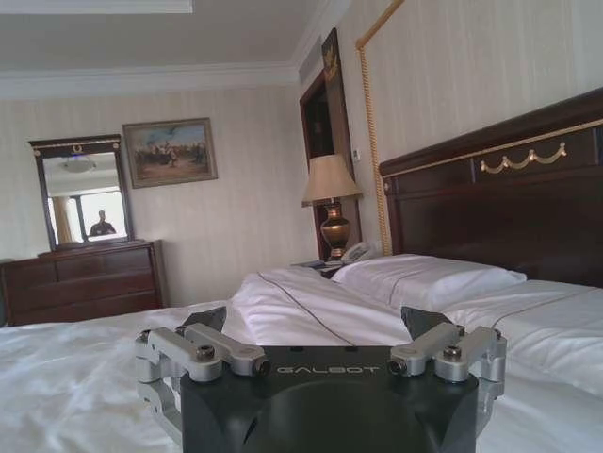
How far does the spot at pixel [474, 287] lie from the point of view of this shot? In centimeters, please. 125.6 cm.
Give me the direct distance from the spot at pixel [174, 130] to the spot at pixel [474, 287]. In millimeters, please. 3137 mm.
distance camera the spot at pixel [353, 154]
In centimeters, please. 270.0 cm.
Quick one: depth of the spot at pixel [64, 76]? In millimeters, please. 3322 mm.
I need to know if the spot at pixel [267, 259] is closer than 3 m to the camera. No.
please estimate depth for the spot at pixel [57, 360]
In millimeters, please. 1102 mm.
